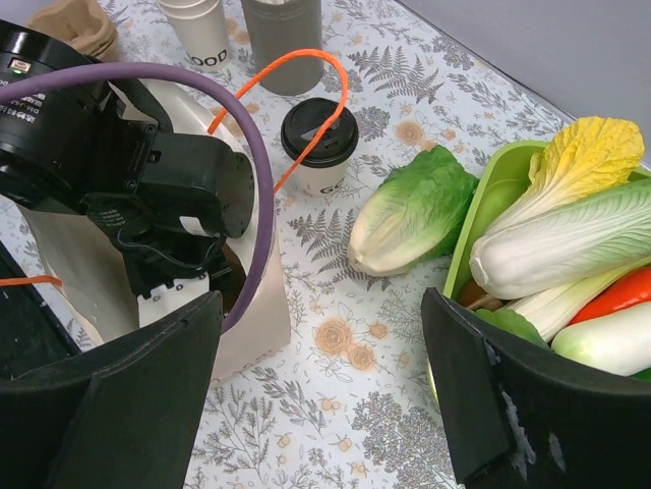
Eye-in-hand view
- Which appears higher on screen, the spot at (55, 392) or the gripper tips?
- In the image, the gripper tips appear higher than the spot at (55, 392).
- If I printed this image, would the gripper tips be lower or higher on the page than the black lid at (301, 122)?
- In the image, the gripper tips appear lower than the black lid at (301, 122).
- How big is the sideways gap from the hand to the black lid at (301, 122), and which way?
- I'd say 2.8 cm to the left.
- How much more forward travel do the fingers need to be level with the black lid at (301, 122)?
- 32.1 cm forward.
